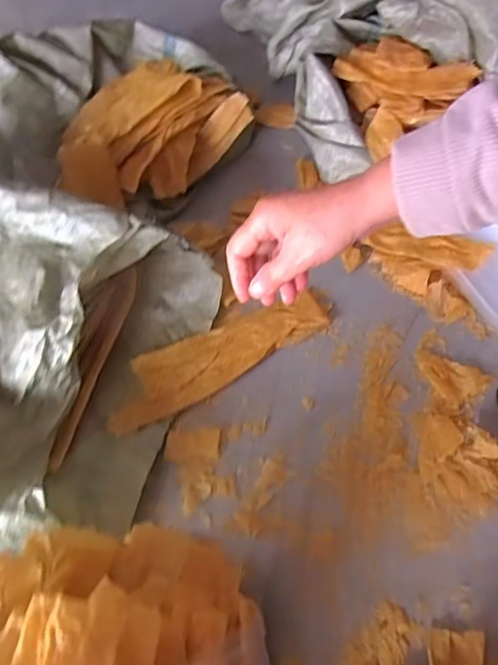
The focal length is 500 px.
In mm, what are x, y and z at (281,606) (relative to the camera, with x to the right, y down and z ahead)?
(51, 344, 625)

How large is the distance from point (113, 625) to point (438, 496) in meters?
0.431

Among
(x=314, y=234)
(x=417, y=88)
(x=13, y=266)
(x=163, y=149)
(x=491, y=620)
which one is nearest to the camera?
(x=314, y=234)

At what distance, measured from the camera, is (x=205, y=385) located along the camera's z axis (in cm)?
78.1

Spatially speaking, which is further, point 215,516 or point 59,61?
point 59,61

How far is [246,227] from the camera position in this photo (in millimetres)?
392

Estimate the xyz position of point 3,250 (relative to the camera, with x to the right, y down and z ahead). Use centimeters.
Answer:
(-30.9, -11.0, 75.6)

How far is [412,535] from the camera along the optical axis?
1.988 ft

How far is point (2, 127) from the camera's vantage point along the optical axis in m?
0.947

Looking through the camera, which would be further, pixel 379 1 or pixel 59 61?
pixel 59 61

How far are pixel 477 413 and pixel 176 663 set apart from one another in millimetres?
501

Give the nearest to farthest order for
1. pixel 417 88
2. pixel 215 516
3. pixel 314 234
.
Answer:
1. pixel 314 234
2. pixel 215 516
3. pixel 417 88

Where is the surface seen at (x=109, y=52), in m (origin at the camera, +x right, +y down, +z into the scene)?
(-0.238, -0.527, 1.019)

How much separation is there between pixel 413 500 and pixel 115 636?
0.408 m

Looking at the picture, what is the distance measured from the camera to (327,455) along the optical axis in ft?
2.259

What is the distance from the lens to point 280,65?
3.487 ft

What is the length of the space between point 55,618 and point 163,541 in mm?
221

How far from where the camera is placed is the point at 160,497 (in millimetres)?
717

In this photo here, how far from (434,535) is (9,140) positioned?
3.038 feet

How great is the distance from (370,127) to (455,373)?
0.492 meters

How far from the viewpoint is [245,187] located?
1033mm

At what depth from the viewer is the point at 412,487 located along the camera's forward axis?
2.074 feet

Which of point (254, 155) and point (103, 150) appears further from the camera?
point (254, 155)
